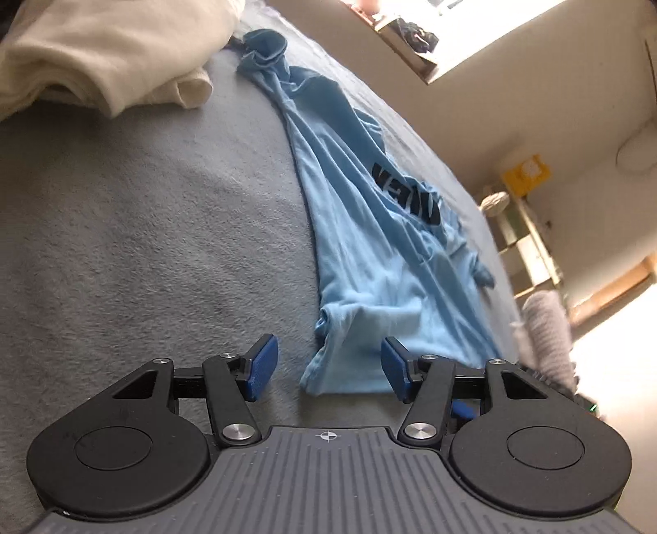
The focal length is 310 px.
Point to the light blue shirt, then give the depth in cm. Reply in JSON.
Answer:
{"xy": [370, 255], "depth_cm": 27.1}

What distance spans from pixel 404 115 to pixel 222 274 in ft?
4.881

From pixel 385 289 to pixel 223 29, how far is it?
28.4 centimetres

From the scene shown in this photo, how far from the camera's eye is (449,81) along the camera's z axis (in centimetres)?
120.7

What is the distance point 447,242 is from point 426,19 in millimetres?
1846

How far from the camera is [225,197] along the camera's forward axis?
0.180 m

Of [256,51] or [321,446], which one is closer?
[321,446]

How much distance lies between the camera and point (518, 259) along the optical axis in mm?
1360

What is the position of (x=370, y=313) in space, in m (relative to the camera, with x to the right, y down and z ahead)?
(0.026, 0.027, 0.204)

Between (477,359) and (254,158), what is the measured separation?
1.137 ft

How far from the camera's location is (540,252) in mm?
1218

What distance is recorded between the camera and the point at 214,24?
0.190 meters

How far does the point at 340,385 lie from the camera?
0.573 ft

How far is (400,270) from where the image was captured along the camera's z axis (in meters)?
0.305

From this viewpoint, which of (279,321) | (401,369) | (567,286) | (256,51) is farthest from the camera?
(567,286)

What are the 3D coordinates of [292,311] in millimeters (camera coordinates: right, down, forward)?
(-23, 23, 180)

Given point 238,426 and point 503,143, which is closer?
point 238,426

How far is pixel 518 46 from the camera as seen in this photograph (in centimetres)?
99.1

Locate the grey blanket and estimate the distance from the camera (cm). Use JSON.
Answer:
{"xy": [144, 247], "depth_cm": 12.8}

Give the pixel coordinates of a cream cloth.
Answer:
[103,54]
